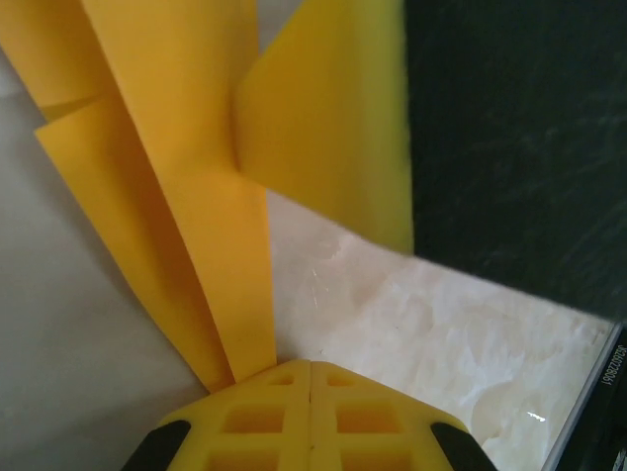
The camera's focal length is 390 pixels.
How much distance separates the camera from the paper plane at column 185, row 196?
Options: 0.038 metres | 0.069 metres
0.069 metres
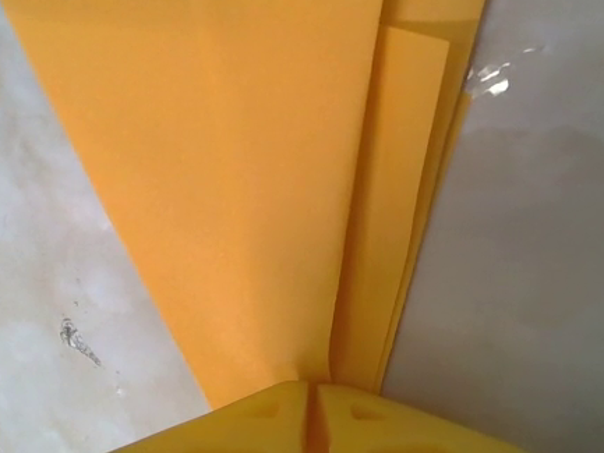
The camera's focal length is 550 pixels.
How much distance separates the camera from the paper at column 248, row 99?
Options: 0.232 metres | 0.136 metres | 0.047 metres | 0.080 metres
0.080 metres
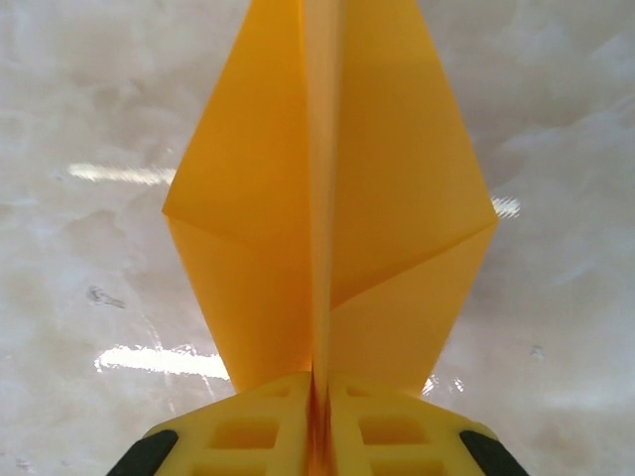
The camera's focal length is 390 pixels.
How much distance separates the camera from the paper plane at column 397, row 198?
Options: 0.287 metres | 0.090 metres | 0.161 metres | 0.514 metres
0.090 metres
